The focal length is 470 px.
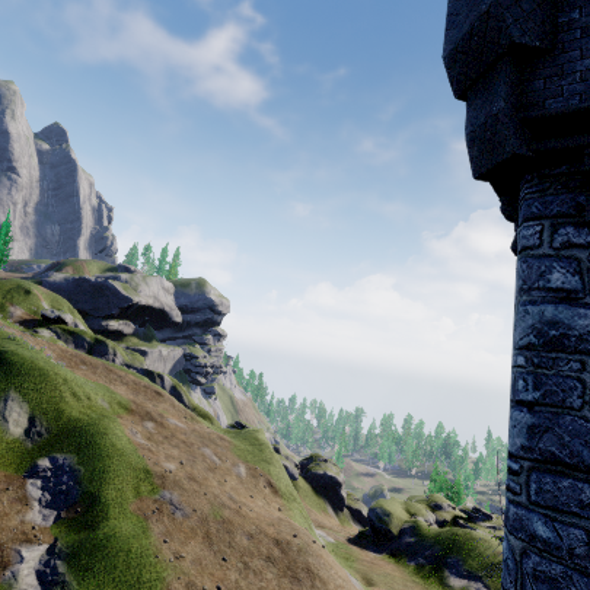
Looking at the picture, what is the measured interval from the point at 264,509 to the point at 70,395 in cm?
1639

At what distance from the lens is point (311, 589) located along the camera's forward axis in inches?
959

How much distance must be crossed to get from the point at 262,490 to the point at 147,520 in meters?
10.6

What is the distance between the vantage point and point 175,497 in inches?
1096

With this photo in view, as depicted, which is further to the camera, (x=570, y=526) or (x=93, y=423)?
(x=93, y=423)

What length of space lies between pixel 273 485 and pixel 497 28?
3383cm

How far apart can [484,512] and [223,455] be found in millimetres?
27308

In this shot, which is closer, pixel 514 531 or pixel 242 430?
pixel 514 531

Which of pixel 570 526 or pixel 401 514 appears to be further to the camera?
pixel 401 514

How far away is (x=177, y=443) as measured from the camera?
35.1 metres

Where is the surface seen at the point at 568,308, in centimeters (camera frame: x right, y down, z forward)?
(309, 11, 577)

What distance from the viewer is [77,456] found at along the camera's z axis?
94.7ft

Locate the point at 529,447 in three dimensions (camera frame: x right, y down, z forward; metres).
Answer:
(2.59, 1.69, 5.77)

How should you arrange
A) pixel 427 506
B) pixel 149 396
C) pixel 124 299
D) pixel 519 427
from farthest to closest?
pixel 124 299 > pixel 427 506 > pixel 149 396 > pixel 519 427

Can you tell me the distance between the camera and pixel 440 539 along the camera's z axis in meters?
37.9

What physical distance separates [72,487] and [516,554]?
26.9m

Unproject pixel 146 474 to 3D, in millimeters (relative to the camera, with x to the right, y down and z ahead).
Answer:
(-9326, 10888, 28878)

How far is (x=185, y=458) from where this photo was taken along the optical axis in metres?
32.9

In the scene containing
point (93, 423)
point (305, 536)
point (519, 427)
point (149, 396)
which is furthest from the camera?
point (149, 396)

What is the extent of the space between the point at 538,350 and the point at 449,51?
14.5ft

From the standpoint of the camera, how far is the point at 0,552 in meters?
21.5

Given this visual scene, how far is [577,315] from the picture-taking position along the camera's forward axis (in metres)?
5.71

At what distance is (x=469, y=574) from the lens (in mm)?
33235
